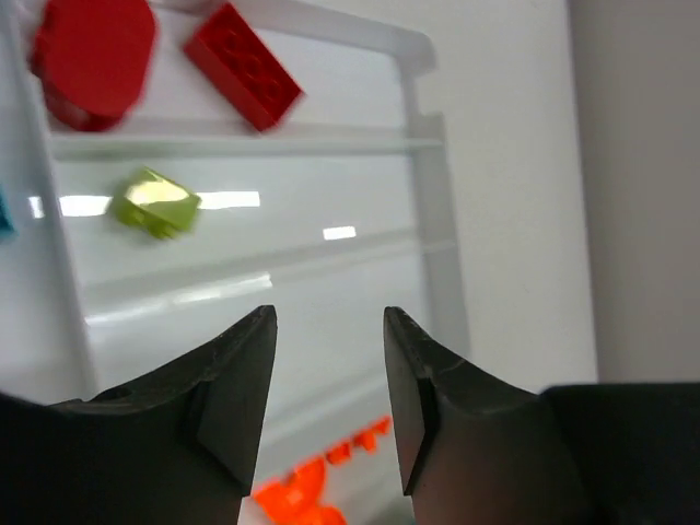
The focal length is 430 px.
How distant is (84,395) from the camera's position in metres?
0.207

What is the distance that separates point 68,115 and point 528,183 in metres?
0.456

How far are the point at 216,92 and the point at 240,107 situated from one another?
0.052 feet

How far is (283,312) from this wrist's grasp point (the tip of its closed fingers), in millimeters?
138

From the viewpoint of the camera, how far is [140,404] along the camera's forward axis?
65 millimetres

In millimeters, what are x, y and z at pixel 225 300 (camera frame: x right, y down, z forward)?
(-75, 19, 255)

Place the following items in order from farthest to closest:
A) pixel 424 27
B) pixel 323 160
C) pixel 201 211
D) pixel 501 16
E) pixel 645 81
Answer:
pixel 645 81 → pixel 501 16 → pixel 424 27 → pixel 323 160 → pixel 201 211

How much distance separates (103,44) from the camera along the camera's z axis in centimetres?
18.5

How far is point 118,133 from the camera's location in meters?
0.217

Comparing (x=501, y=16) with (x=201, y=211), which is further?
(x=501, y=16)

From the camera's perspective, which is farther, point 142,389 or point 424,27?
point 424,27

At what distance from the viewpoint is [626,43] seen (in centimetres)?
55.2

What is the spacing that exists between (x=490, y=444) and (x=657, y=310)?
26.08 inches

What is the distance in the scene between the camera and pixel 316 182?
299mm

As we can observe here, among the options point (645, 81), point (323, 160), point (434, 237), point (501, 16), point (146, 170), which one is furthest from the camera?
point (645, 81)

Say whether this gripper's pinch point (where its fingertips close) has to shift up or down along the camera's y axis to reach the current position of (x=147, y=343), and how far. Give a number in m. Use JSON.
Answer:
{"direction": "down", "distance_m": 0.024}

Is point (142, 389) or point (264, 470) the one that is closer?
point (142, 389)

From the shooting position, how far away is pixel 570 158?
0.575 metres

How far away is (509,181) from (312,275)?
284 mm

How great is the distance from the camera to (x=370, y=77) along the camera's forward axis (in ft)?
1.093

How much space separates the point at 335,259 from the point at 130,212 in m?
0.143

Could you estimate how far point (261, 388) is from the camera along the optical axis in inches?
4.99

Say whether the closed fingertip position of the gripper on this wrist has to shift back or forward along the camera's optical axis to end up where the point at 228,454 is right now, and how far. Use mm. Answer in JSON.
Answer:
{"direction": "back", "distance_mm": 57}

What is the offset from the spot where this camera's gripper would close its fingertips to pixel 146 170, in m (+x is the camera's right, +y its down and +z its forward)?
(-0.090, -0.062, 0.047)

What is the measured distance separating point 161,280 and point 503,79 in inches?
16.40

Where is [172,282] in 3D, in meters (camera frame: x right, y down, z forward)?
(-0.099, 0.008, 0.235)

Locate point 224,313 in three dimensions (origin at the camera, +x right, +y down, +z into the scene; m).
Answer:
(-0.076, 0.027, 0.255)
